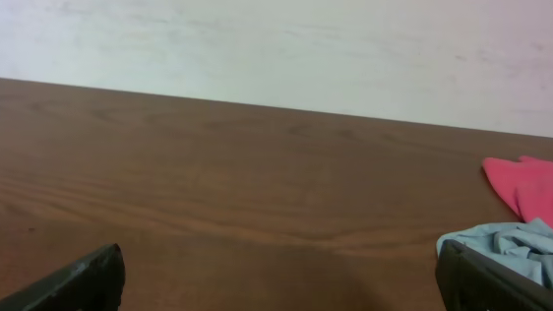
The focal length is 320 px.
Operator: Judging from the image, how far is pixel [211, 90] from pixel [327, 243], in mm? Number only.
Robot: 386
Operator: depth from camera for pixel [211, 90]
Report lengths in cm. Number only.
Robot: 59.9
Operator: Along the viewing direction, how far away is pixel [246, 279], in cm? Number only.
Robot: 28.4
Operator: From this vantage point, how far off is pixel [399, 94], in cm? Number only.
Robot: 58.2
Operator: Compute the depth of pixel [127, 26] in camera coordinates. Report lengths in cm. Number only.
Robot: 55.3
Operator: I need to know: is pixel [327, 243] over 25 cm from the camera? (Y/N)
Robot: Y
